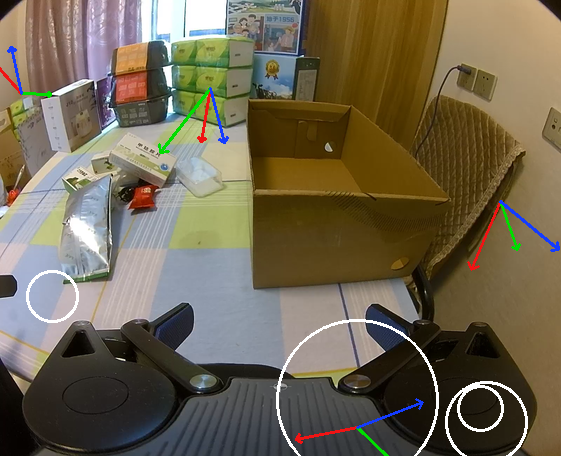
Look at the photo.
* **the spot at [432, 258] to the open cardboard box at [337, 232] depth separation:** 48 centimetres
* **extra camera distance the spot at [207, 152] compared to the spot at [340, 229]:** 30 centimetres
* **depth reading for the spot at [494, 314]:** 56 centimetres
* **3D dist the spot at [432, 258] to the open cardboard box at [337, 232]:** 64 centimetres
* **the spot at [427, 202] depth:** 24 centimetres
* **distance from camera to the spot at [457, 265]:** 73 centimetres
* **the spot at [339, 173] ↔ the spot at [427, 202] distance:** 30 centimetres
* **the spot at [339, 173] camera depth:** 52 centimetres
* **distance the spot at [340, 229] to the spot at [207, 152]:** 41 centimetres
